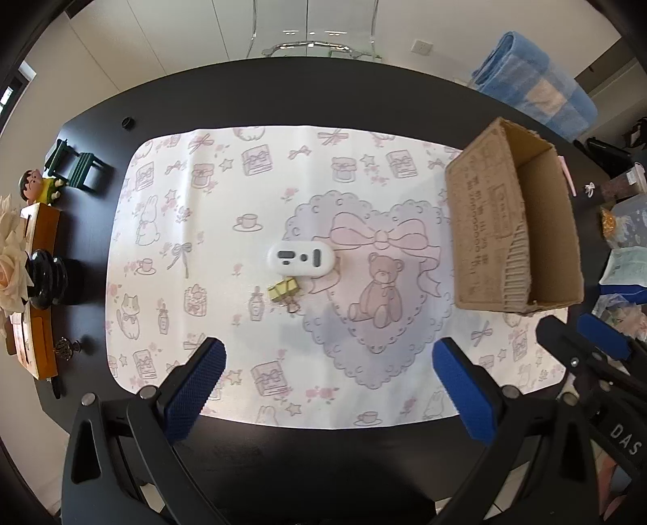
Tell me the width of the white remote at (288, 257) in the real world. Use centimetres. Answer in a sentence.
The real width of the white remote at (288, 257) is roughly 3.8 centimetres.
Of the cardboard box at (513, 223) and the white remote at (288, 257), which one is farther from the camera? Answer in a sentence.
Out of the white remote at (288, 257) and the cardboard box at (513, 223), the one further from the camera is the white remote.
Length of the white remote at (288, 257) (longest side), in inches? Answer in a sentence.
The overall length of the white remote at (288, 257) works out to 2.9 inches.
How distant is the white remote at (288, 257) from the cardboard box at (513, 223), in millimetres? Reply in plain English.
Straight-line distance, the cardboard box at (513, 223) to the white remote at (288, 257): 230 millimetres.
